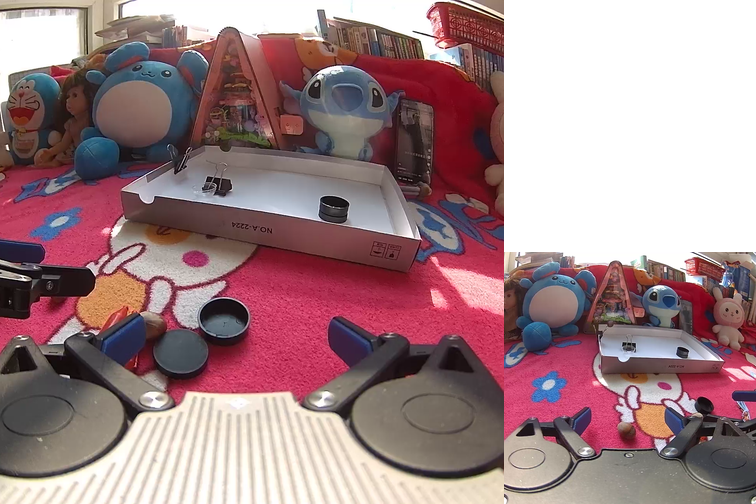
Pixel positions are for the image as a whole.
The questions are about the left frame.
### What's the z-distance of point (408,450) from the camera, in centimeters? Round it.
4

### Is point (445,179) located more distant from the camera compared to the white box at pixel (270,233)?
yes

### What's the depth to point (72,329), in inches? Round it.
7

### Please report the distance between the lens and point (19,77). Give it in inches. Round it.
19

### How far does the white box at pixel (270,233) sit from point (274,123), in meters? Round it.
0.27

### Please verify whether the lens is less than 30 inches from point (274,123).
yes

